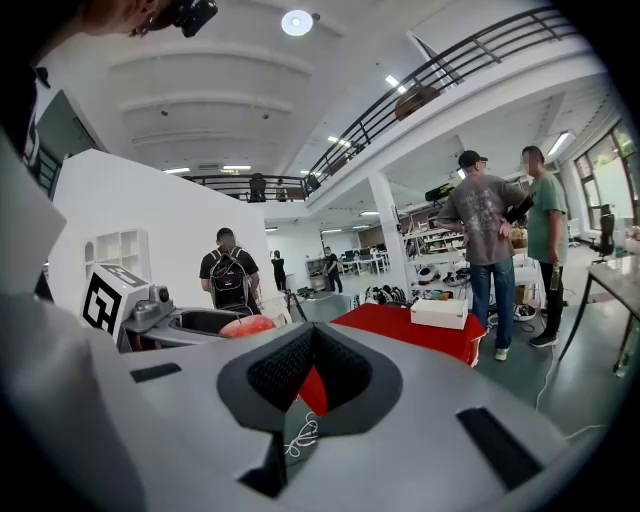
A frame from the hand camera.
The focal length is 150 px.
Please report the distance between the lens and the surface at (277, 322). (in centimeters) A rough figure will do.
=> 186 centimeters.
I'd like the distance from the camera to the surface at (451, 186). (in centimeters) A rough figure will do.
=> 152 centimeters.
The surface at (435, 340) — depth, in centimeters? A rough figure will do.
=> 46 centimeters.
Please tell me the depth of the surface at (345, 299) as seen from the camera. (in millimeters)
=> 3737 millimeters.
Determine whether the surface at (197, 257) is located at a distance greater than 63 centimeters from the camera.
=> Yes.
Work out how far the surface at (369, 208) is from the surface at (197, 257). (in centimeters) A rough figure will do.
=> 515 centimeters.
